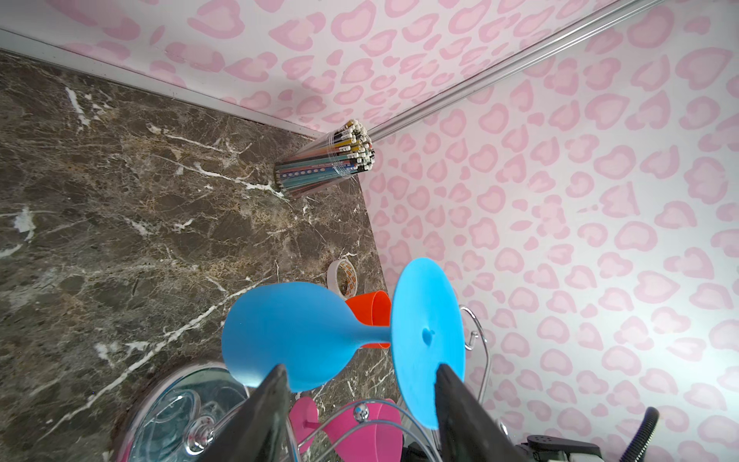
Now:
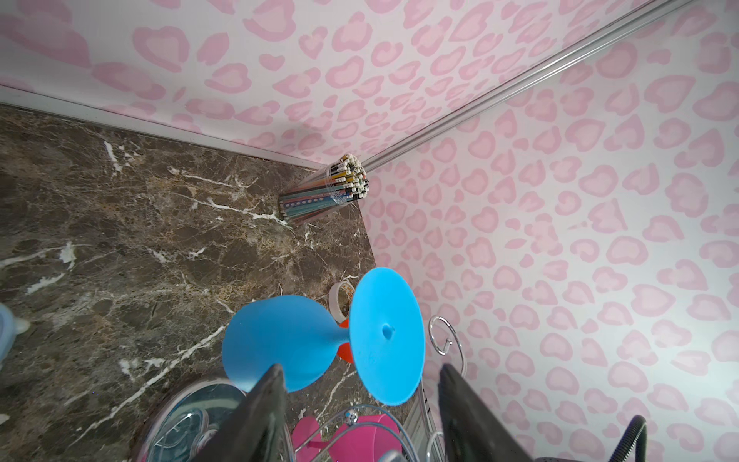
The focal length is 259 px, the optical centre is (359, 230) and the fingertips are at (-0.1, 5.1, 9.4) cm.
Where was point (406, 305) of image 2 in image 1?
[447, 305]
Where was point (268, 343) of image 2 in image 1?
[276, 336]
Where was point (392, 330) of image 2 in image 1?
[432, 334]
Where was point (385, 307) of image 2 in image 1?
[426, 307]
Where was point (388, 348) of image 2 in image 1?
[428, 355]
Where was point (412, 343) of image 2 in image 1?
[452, 349]
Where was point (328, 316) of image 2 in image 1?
[345, 308]
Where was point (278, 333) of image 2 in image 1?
[288, 325]
